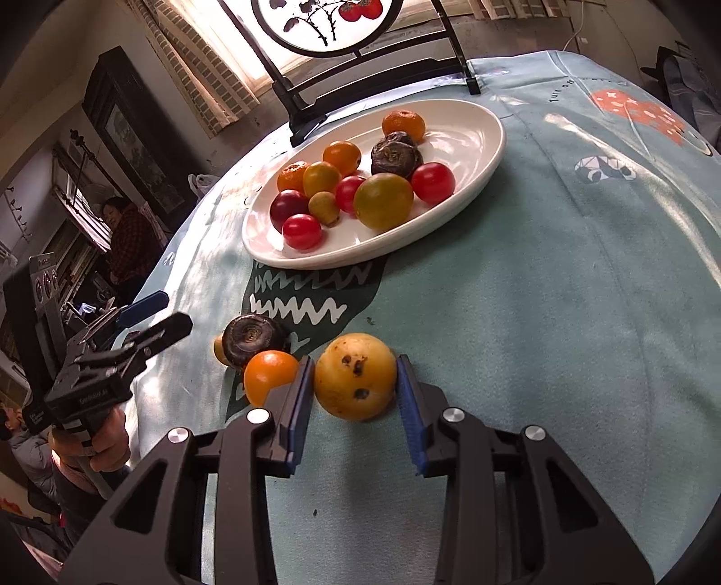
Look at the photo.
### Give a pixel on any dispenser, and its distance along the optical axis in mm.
The camera can't see the dispenser from here.

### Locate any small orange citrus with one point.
(x=270, y=373)

